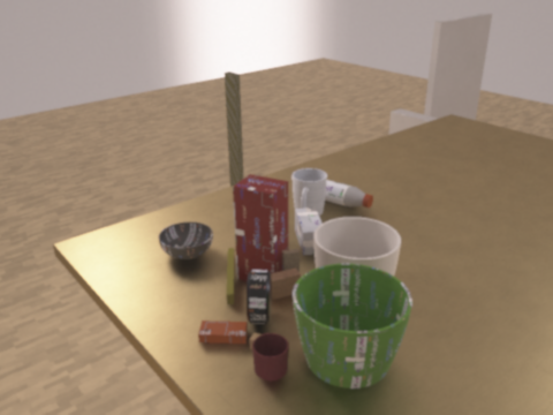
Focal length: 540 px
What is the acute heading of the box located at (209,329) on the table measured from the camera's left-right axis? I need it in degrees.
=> 3°
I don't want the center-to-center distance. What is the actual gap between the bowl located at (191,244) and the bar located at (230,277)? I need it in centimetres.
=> 3.4 cm
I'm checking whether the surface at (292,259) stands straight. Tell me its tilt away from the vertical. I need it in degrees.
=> 0°
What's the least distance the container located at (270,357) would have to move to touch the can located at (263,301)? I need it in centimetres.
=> 4.8 cm
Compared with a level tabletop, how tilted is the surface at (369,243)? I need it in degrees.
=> 85°
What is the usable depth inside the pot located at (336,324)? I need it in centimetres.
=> 11.0 cm
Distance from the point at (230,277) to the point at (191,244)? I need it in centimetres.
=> 16.7 cm
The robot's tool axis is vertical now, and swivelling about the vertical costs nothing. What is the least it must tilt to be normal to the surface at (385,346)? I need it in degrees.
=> 82°
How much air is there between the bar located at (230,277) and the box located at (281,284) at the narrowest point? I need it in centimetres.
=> 5.9 cm
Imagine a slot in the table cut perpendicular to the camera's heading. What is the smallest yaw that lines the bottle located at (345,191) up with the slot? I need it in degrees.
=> 34°
